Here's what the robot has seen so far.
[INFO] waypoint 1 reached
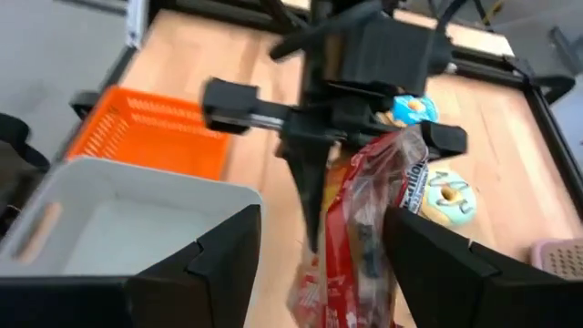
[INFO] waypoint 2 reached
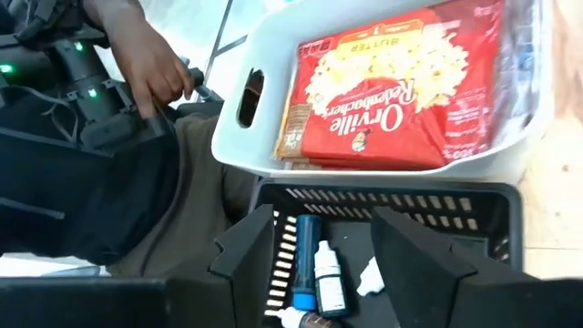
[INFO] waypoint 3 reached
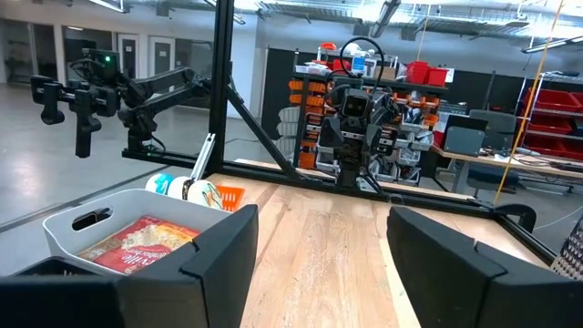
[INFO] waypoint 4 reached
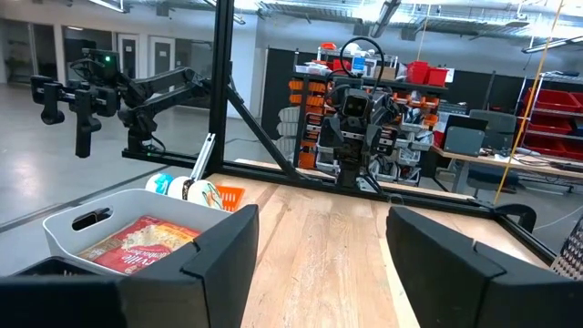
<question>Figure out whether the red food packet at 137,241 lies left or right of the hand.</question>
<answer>left</answer>
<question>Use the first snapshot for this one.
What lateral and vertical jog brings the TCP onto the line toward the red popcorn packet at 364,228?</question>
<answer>Translate 0.6 inches right and 0.1 inches down.</answer>
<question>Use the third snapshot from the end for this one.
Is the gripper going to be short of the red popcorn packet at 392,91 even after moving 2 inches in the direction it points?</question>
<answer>Yes.</answer>
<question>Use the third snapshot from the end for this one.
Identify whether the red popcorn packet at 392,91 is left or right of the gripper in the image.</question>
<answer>Right, that's it.</answer>
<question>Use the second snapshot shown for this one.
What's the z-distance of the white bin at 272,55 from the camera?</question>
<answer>Estimated at 10.4 inches.</answer>
